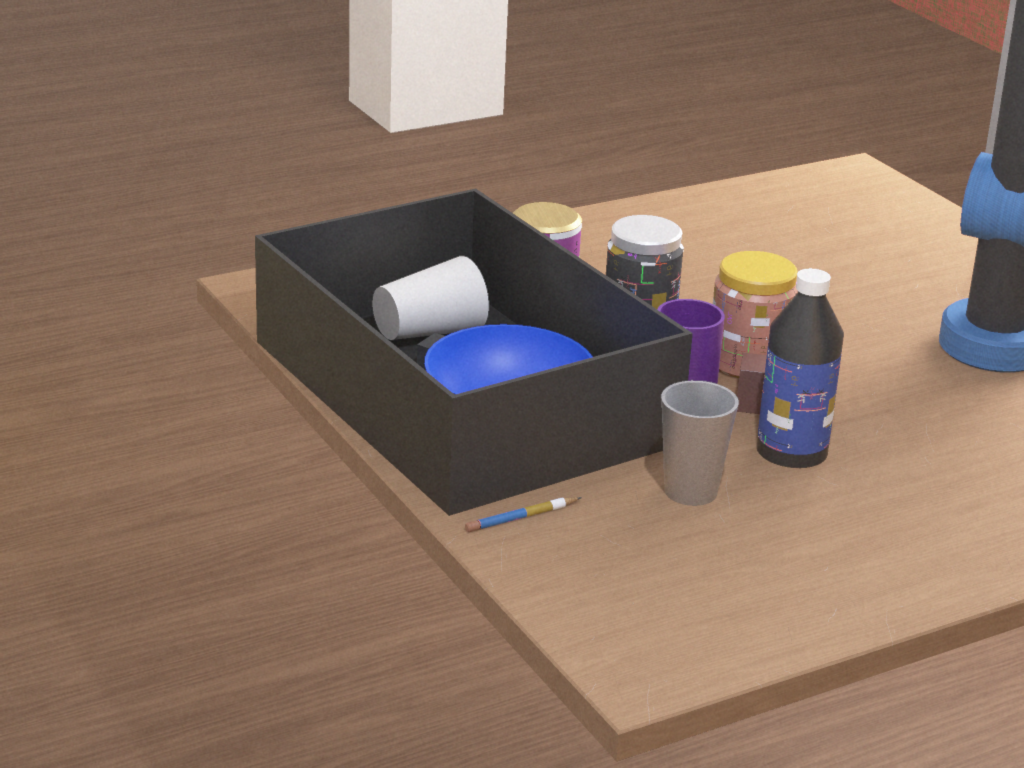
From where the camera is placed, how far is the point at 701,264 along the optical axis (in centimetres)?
230.0

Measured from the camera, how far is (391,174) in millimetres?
4488

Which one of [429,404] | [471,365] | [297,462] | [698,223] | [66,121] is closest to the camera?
[429,404]

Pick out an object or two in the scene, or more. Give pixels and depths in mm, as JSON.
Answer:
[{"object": "pen", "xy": [519, 514], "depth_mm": 1807}, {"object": "bottle", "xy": [801, 377], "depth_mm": 1866}]

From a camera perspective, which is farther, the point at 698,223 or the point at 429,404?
the point at 698,223

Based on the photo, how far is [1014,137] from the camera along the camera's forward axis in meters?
2.001

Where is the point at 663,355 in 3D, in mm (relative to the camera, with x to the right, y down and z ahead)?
(140, -26, 1874)

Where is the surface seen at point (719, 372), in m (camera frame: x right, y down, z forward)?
(0.211, -0.012, 2.073)

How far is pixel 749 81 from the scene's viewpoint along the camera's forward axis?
16.767ft

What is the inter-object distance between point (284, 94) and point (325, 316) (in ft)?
9.996

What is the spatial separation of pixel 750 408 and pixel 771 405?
0.337ft

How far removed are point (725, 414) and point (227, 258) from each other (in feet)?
7.929

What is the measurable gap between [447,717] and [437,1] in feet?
7.318

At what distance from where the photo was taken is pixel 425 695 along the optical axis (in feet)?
9.360

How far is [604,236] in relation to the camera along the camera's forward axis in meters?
2.356

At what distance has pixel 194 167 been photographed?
447.6 cm

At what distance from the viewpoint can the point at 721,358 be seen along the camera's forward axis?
2.060 meters
